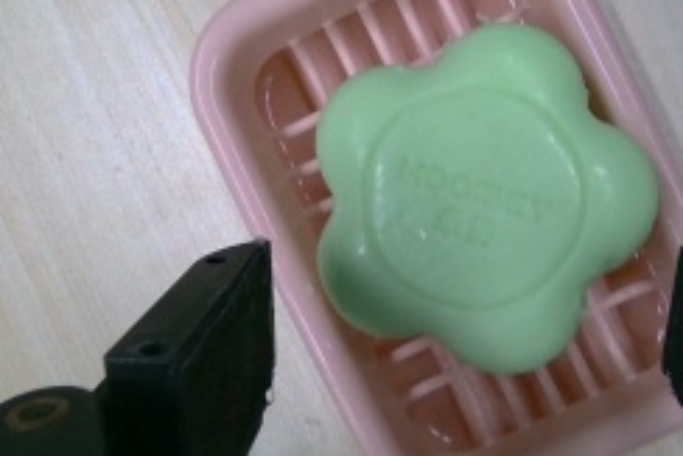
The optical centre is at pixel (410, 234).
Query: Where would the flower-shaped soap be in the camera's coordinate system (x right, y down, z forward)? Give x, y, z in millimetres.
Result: (15, -7, 105)
